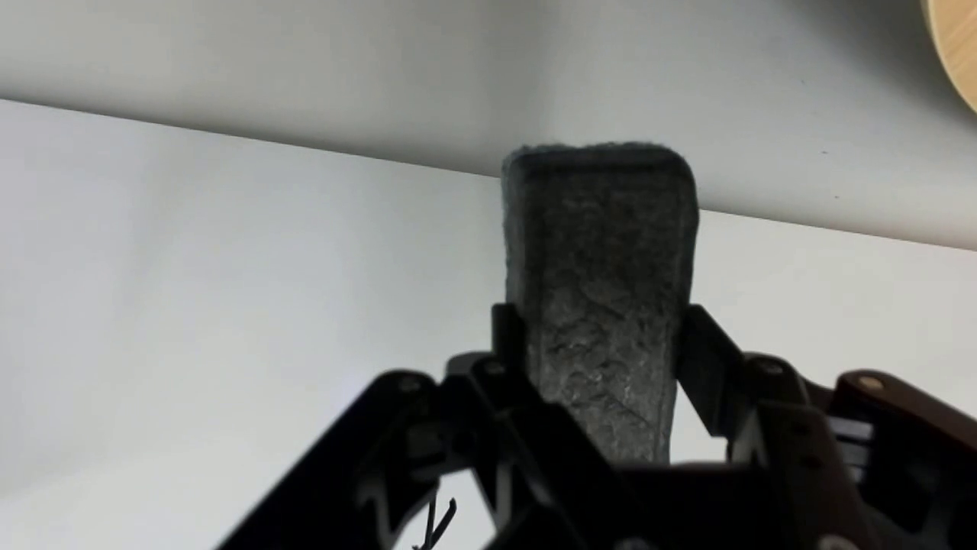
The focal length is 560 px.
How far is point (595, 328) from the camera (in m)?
0.153
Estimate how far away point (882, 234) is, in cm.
48.3
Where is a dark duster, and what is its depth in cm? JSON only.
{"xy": [602, 306], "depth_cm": 15.2}
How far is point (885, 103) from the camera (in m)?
0.562
